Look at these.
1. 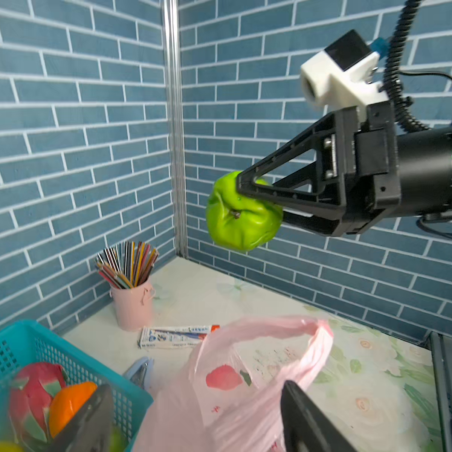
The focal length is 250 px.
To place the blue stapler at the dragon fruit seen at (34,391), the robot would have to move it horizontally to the left in the image.
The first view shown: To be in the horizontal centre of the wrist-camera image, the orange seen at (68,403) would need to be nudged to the right.
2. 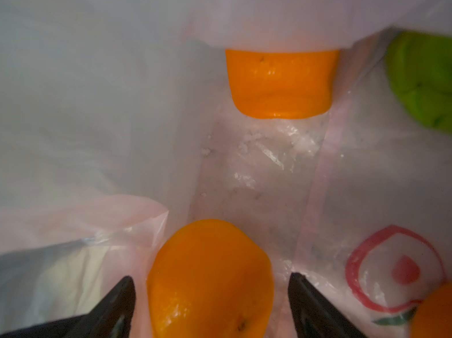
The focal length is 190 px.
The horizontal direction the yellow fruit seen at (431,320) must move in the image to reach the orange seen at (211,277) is left.
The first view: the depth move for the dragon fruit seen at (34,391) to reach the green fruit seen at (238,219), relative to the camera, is closer
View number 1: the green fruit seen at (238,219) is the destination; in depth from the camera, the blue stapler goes closer
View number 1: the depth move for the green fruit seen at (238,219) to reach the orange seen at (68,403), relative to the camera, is farther
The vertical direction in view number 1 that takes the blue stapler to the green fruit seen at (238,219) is up.
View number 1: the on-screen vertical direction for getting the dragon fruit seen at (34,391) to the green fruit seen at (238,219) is up
